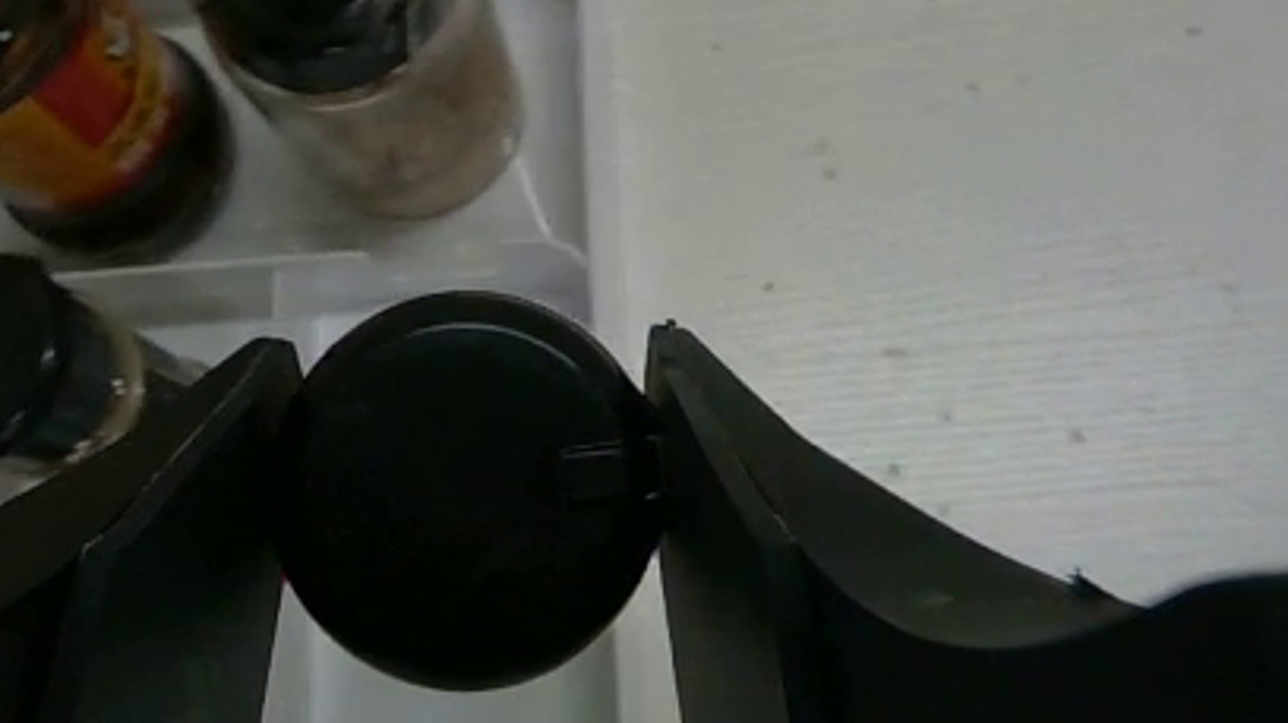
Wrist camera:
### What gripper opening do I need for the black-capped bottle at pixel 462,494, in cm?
3.8

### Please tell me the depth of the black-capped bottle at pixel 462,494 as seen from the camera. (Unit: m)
0.123

